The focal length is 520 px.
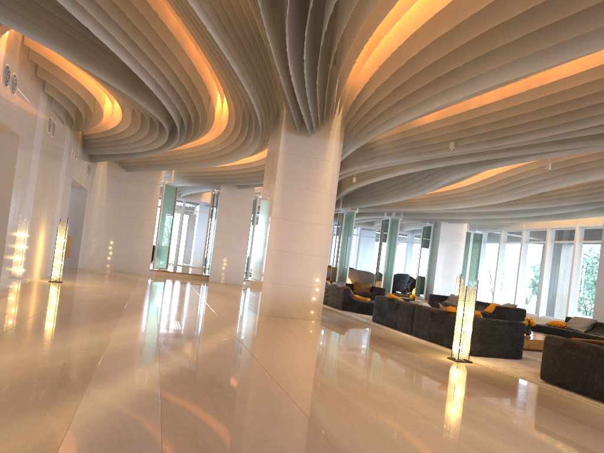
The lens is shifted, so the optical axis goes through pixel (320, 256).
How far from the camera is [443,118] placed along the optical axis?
9.21 meters

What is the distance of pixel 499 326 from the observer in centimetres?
787

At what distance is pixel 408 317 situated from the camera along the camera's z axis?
381 inches

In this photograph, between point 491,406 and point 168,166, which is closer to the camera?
point 491,406

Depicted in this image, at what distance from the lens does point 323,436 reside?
10.9ft

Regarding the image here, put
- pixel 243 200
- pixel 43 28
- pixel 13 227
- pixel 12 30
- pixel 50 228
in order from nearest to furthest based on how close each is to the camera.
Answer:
pixel 43 28 → pixel 12 30 → pixel 13 227 → pixel 50 228 → pixel 243 200

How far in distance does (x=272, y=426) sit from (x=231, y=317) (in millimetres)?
5721

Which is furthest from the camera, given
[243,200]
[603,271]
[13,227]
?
[243,200]

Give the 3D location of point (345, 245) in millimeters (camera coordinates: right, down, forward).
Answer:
(1060, -477, 21469)

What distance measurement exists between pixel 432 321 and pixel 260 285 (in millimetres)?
3330

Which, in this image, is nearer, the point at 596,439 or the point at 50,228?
the point at 596,439

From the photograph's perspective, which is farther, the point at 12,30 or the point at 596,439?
the point at 12,30

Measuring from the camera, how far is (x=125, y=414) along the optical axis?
3.26 meters

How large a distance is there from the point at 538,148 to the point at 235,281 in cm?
1264

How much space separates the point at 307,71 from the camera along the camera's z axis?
7.29m

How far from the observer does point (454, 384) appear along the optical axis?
552cm

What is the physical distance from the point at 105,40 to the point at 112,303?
14.1 ft

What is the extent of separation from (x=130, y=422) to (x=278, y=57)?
4.95 metres

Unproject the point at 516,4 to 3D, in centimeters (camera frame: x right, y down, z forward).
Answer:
(193, -248, 515)

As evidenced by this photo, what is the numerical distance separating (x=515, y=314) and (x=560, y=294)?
5620 millimetres

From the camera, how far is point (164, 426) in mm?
3135

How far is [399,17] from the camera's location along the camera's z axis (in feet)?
19.9

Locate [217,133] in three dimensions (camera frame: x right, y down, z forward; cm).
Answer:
(-252, -305, 1291)
